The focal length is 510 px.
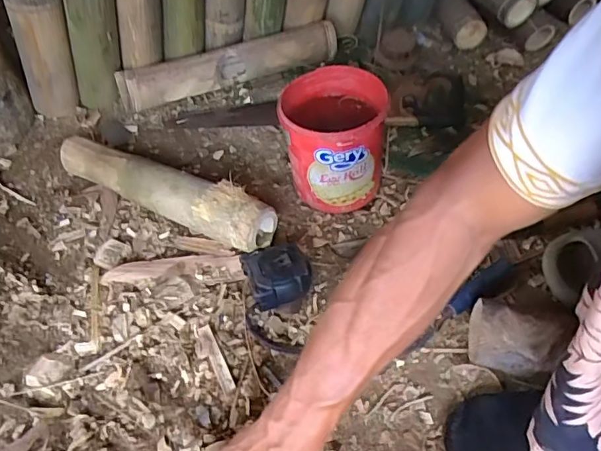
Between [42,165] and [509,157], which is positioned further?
[42,165]

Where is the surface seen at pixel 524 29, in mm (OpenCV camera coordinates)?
(409, -360, 960)

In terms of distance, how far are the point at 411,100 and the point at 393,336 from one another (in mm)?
565

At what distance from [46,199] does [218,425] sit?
449 mm

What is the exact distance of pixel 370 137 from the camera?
0.65m

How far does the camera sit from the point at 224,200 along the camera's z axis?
66.8 centimetres

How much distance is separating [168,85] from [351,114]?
32.7 cm

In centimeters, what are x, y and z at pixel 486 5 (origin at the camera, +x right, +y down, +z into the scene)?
(33.6, -40.0, 94.7)

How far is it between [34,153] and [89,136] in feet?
0.31

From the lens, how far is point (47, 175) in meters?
0.81

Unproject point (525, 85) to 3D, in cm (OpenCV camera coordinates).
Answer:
(14.0, -8.7, 32.6)

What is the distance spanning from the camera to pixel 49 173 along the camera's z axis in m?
0.81

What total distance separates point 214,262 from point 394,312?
0.37 metres

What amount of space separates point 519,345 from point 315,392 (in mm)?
270

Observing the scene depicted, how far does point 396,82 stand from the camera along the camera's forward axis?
0.89 metres

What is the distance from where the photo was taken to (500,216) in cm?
34.7

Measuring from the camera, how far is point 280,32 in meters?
0.93

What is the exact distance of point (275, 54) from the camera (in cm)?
90.9

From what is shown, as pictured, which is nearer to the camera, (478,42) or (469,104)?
(469,104)

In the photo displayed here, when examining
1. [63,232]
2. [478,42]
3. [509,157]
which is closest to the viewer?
[509,157]

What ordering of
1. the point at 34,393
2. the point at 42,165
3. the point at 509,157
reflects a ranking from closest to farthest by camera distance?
the point at 509,157 → the point at 34,393 → the point at 42,165

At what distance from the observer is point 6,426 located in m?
0.56

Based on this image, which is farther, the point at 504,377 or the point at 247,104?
the point at 247,104
